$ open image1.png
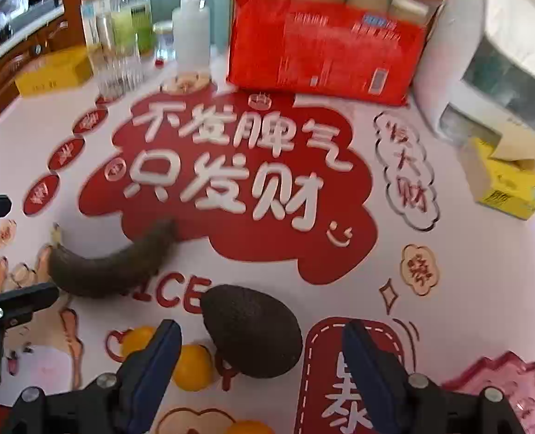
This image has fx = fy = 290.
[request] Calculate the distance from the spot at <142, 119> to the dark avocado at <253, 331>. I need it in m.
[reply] Straight line: 0.311 m.
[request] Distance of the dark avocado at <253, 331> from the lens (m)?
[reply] The camera is 0.168 m from the dark avocado at <253, 331>.
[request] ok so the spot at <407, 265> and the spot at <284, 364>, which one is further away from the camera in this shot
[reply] I'd go with the spot at <407, 265>.
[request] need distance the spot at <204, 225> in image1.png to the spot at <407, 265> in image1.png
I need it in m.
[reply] I'd say 0.204 m.
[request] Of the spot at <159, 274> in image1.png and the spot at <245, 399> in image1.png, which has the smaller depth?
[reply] The spot at <245, 399> in image1.png is the nearer one.
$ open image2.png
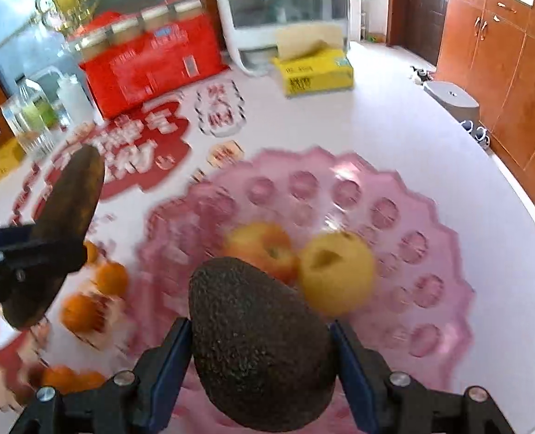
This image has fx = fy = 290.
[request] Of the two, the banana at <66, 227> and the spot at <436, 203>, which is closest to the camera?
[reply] That would be the banana at <66, 227>.
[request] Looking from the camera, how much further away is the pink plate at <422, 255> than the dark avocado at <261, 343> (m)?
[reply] Estimated 0.132 m.
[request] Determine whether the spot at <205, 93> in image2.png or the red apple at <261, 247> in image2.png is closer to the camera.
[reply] Closer: the red apple at <261, 247> in image2.png
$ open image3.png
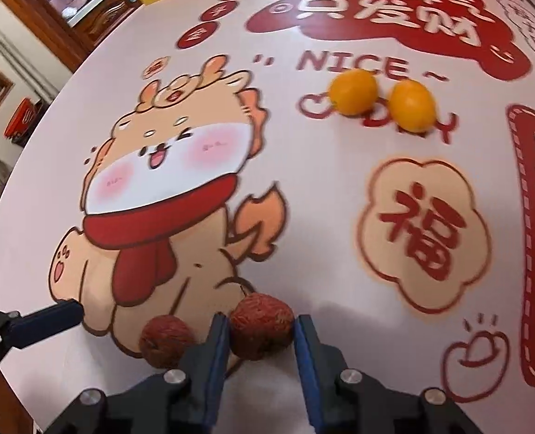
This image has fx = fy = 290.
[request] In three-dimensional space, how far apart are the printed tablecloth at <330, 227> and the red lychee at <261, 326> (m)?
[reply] ~0.067 m
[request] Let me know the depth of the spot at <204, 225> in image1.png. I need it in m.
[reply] Around 0.258 m.
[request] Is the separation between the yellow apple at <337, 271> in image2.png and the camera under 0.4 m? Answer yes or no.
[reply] Yes
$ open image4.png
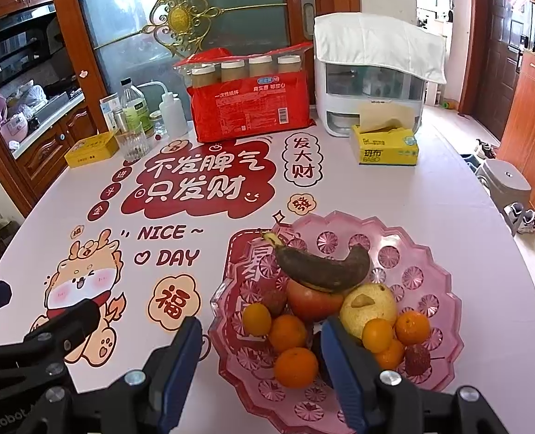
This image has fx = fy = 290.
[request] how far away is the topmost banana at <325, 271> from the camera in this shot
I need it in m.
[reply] Looks like 0.275 m.
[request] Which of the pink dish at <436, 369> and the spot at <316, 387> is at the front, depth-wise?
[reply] Pretty sure it's the pink dish at <436, 369>.
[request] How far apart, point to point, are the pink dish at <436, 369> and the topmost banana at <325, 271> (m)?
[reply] ~0.159 m
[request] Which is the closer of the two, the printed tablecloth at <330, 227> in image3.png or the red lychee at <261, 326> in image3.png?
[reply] The red lychee, I think.
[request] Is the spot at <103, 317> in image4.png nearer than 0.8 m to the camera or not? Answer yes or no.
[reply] Yes
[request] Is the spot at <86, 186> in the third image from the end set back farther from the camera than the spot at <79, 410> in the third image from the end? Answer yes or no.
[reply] Yes
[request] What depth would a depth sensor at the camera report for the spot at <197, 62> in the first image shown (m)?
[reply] The camera is 0.423 m from the spot at <197, 62> in the first image shown.
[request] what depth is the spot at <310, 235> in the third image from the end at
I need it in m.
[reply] Approximately 0.279 m.
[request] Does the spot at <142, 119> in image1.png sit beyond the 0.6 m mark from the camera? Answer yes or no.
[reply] No
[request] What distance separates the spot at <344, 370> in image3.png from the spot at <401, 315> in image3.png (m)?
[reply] Roughly 0.064 m in a straight line.
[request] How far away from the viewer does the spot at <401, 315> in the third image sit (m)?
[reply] Looks like 0.124 m.
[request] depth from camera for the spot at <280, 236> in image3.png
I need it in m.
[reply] It's roughly 0.157 m from the lens.
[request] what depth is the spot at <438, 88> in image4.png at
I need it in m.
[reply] Close to 2.571 m.
